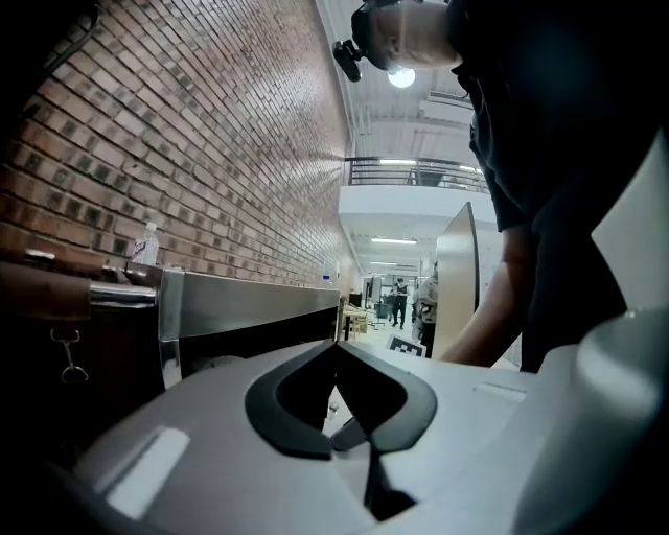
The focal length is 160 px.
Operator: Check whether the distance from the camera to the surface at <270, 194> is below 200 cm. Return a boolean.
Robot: True
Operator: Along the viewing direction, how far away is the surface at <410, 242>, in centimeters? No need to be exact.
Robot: ~389 cm
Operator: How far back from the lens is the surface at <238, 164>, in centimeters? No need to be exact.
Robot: ~67 cm
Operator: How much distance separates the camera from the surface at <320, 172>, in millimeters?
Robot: ~1824 mm
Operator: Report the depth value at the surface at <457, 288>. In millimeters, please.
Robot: ~1161 mm
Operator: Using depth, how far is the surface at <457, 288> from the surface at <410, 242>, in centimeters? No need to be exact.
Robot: ~299 cm
